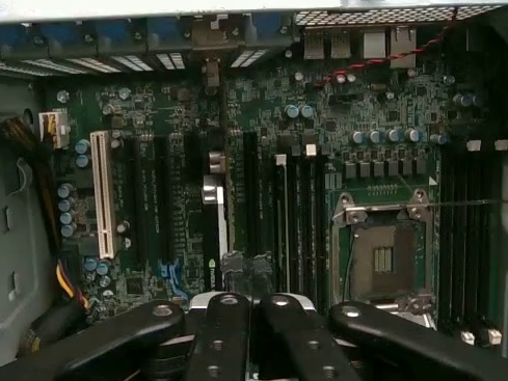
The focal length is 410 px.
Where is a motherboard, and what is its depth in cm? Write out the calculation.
Pixel: (282, 173)
Opposite edges: (58, 183), (442, 165)
Size in pixels = √((442 − 58)² + (183 − 165)²) = 384 px
Physical size ≈ 27.5 cm
Distance from the camera = focal length × physical size ÷ size in pixels = 410 × 27.5 ÷ 384 = 29.4 cm
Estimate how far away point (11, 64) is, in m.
0.19
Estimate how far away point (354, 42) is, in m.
0.27
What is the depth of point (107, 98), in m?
0.28
